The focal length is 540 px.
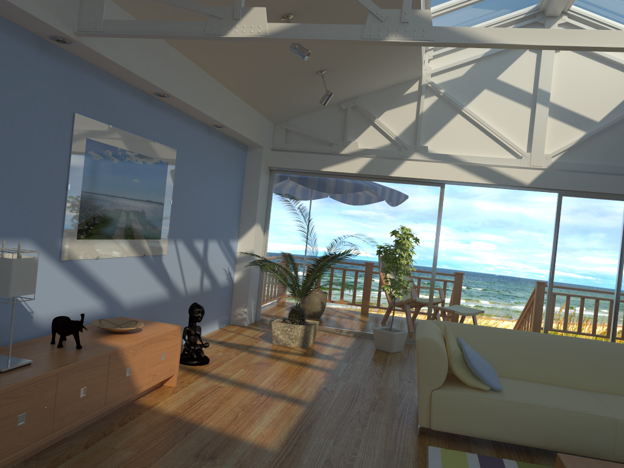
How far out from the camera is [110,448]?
2.87 meters

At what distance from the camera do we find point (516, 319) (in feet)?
41.0

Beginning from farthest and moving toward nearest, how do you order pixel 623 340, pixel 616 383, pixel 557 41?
1. pixel 623 340
2. pixel 616 383
3. pixel 557 41

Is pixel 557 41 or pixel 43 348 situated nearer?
pixel 557 41

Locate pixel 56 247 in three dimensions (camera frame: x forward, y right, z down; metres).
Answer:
(3.38, -1.59, 0.09)

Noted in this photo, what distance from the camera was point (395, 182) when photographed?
666 cm

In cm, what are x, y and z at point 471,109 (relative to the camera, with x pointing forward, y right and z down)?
(647, 191, -148)

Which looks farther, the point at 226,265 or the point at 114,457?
the point at 226,265

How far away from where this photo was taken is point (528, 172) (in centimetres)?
623

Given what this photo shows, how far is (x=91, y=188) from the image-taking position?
144 inches

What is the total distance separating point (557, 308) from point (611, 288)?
62cm

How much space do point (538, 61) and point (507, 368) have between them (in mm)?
4009

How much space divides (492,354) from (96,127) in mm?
3230

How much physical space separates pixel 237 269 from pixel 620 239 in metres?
4.44

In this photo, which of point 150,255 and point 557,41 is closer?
point 557,41

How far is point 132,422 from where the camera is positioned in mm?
3259

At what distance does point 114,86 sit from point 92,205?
33.5 inches

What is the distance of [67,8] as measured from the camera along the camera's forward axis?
296cm

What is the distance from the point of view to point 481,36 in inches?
103

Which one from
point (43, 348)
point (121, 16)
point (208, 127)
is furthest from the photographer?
point (208, 127)

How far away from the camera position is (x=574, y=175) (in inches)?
242

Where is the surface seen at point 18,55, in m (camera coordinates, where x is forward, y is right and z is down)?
(2.92, -1.58, -0.96)

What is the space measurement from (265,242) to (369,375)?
2.65 meters
